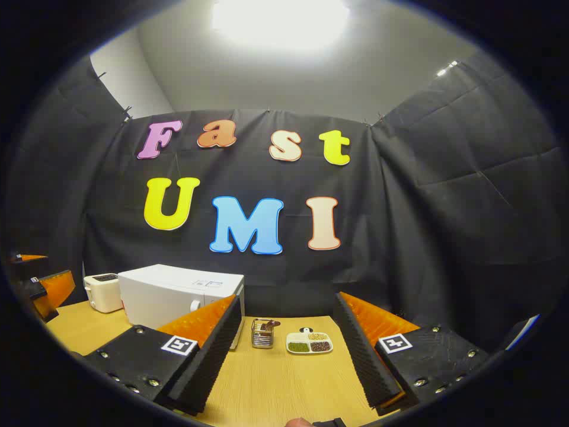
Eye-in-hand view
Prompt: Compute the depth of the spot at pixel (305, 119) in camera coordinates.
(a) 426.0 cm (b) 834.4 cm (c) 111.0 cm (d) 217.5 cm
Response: c

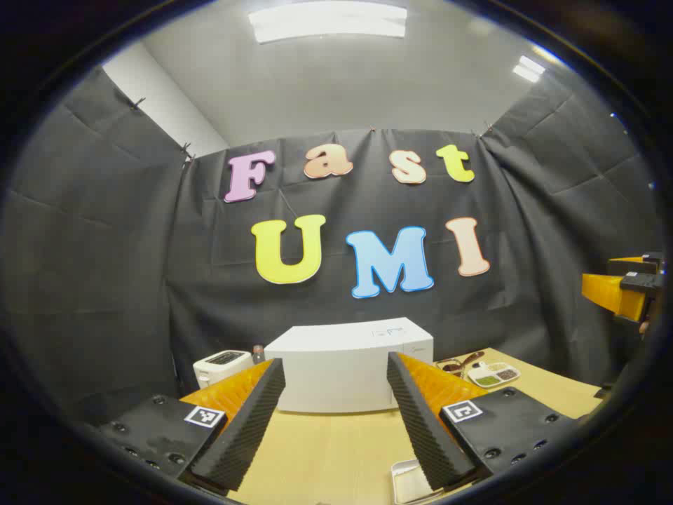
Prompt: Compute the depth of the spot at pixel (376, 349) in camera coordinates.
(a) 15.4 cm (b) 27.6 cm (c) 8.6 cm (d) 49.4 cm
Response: d

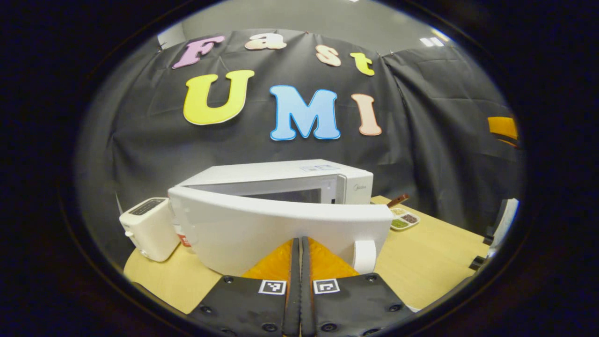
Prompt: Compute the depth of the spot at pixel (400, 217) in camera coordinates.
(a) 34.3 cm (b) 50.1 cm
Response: b

